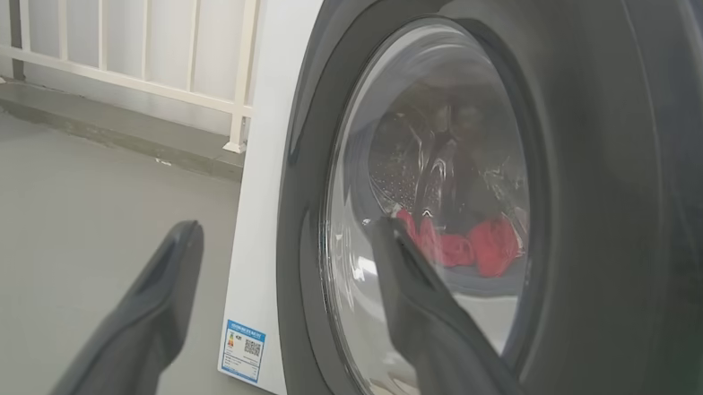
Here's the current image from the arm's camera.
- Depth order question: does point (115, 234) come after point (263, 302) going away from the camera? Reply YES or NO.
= YES
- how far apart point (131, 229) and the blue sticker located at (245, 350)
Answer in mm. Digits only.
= 551
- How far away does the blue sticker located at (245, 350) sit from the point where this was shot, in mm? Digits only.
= 685
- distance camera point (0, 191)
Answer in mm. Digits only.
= 1068
